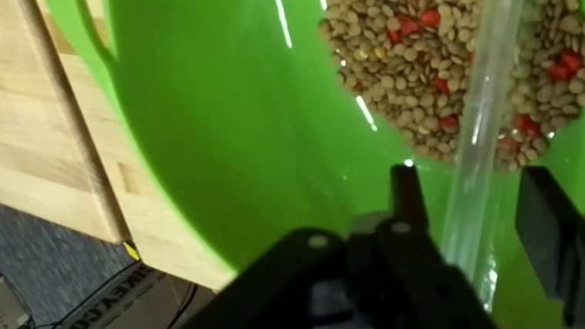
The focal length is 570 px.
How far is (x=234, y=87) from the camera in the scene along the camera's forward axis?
0.745 feet

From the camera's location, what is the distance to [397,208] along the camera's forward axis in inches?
5.53

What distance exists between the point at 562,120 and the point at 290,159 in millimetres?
109

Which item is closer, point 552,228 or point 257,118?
point 552,228

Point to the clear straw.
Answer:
(488, 86)

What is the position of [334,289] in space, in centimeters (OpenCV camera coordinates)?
(0.9, 2.5, 11.5)

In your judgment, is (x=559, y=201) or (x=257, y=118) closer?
(x=559, y=201)

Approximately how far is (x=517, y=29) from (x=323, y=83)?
8.9 centimetres

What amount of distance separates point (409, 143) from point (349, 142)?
0.086 ft

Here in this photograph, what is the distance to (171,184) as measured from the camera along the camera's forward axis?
0.21m

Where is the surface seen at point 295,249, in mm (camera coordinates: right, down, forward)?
(1, 17, 117)

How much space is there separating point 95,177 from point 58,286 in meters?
2.91

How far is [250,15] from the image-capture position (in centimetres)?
22.1

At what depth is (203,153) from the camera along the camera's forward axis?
8.70 inches

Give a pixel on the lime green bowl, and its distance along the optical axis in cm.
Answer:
[208, 100], 22.2 cm

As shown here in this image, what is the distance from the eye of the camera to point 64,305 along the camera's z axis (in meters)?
3.19

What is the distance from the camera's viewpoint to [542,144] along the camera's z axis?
0.678ft

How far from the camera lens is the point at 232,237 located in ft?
0.71

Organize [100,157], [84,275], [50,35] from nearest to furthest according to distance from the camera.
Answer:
[50,35]
[100,157]
[84,275]
